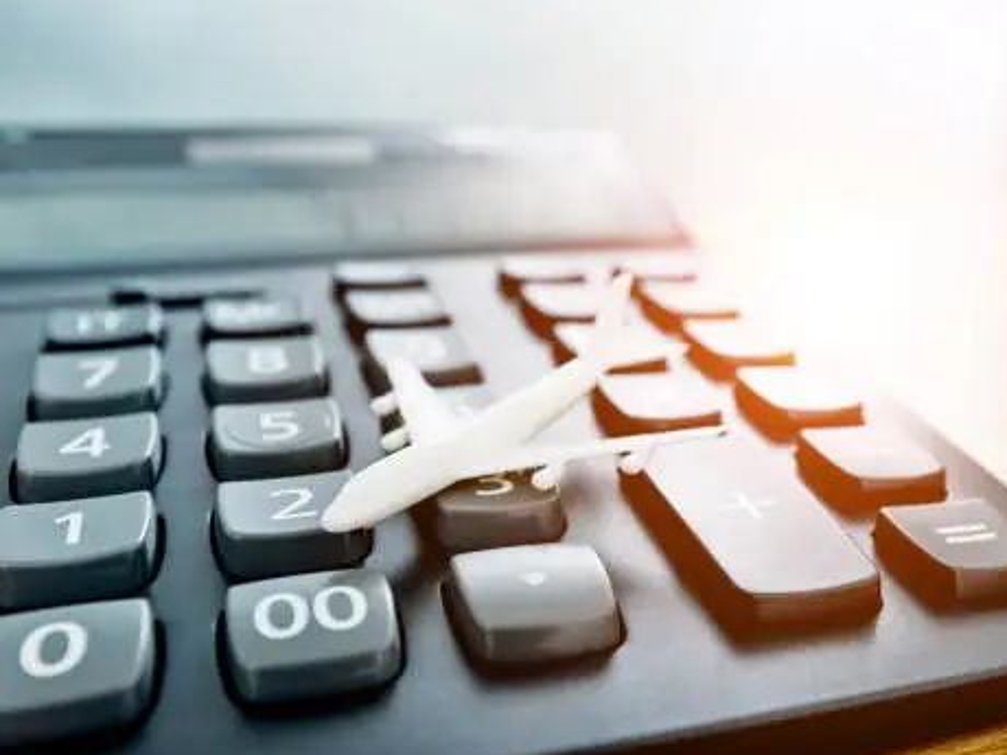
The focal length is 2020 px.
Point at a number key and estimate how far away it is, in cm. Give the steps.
Pixel: (309, 635)
Endpoints: (224, 648), (397, 624)
Span in pixels = √((397 - 224)² + (648 - 624)²) = 175 px
Physical span ≈ 1.3 cm
Distance = focal length × physical span / span in pixels = 2020 × 1.3 / 175 = 15.0 cm
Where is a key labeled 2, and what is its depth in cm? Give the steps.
Pixel: (283, 528)
Endpoints: (213, 526), (371, 532)
Span in pixels = √((371 - 213)² + (532 - 526)²) = 158 px
Physical span ≈ 1.3 cm
Distance = focal length × physical span / span in pixels = 2020 × 1.3 / 158 = 16.6 cm
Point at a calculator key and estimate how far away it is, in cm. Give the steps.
Pixel: (756, 532)
Endpoints: (653, 458), (870, 611)
Span in pixels = √((870 - 653)² + (611 - 458)²) = 266 px
Physical span ≈ 2.3 cm
Distance = focal length × physical span / span in pixels = 2020 × 2.3 / 266 = 17.5 cm
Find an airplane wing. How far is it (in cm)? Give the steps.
Pixel: (581, 451)
Endpoints: (460, 471), (727, 430)
Span in pixels = √((727 - 460)² + (471 - 430)²) = 270 px
Physical span ≈ 2.4 cm
Distance = focal length × physical span / span in pixels = 2020 × 2.4 / 270 = 18.0 cm
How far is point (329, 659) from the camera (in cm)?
15.3
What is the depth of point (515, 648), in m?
0.16
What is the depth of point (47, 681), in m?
0.15
